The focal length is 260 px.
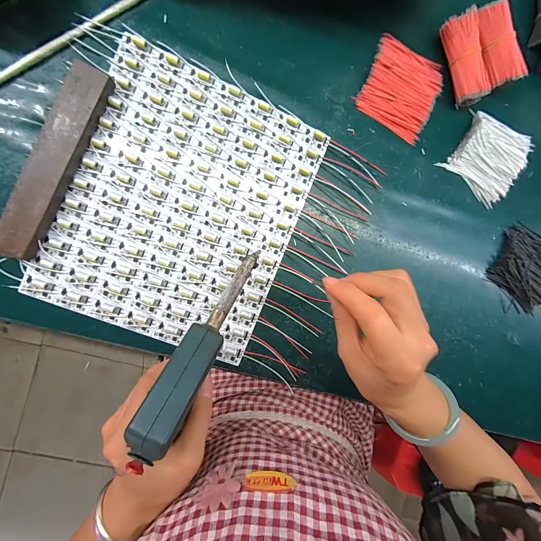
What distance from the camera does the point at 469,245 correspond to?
34.3 cm

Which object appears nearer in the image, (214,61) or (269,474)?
(269,474)

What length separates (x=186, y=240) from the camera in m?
0.291

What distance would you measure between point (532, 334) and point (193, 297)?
457 mm

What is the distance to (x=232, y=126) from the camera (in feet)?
0.949

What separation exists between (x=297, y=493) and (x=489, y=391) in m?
0.316

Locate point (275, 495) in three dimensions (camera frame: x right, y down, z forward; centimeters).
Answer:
(0.4, 17.1, 19.8)

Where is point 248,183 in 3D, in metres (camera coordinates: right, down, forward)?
(-0.025, -0.099, 0.296)

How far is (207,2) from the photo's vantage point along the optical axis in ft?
0.915

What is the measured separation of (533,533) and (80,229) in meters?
0.508

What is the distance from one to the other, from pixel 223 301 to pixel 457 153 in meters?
0.340

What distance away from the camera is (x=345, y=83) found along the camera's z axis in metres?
0.304

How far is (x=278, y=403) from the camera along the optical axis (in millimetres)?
350

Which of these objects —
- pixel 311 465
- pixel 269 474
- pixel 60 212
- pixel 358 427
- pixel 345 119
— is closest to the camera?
pixel 269 474

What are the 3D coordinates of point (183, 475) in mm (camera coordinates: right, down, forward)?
(-67, 158, 201)

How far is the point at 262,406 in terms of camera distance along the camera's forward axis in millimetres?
349

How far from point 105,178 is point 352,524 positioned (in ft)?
1.226

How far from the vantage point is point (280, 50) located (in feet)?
0.957

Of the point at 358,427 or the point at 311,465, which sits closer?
the point at 311,465

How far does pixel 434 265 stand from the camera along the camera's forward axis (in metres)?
0.334

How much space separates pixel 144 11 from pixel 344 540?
49.6cm

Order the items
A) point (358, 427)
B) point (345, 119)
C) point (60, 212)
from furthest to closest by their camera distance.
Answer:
1. point (358, 427)
2. point (345, 119)
3. point (60, 212)

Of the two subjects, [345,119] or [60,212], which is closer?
[60,212]
